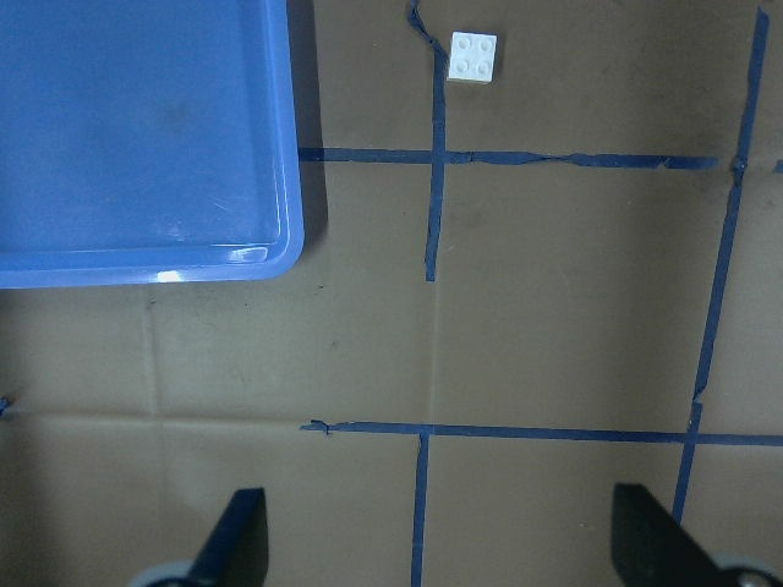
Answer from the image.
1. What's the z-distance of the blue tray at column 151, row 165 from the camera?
Roughly 464mm from the viewpoint.
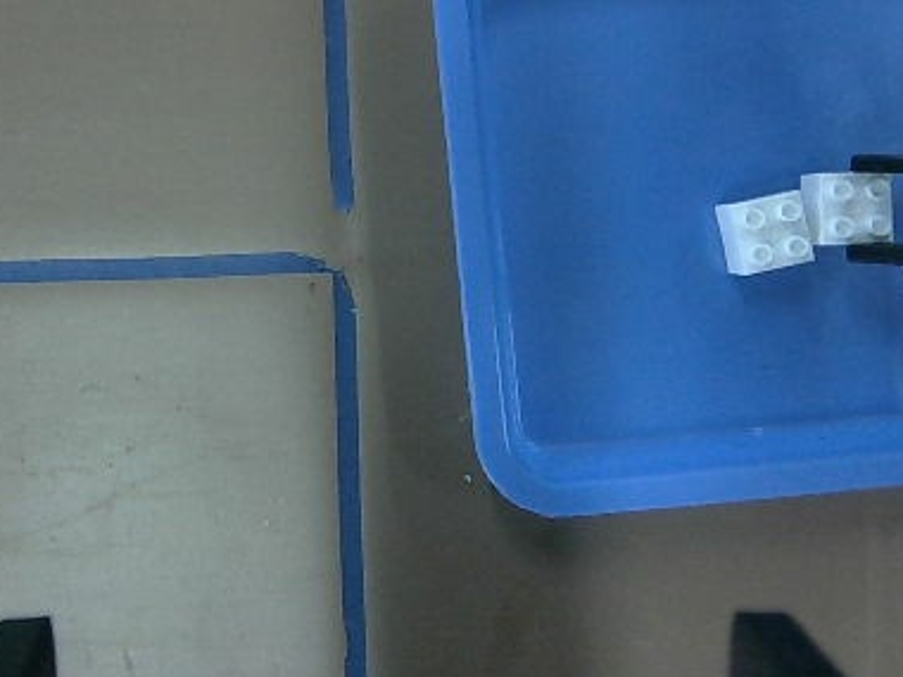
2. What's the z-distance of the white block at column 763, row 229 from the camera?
Roughly 488mm from the viewpoint.
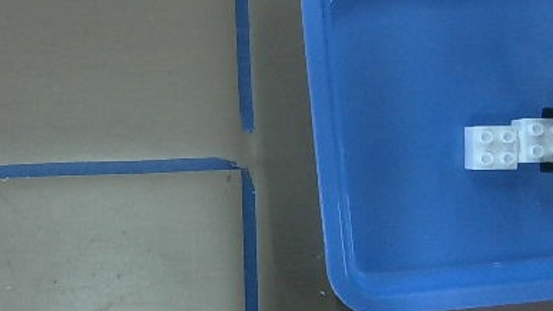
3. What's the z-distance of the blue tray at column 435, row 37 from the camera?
Roughly 506mm from the viewpoint.
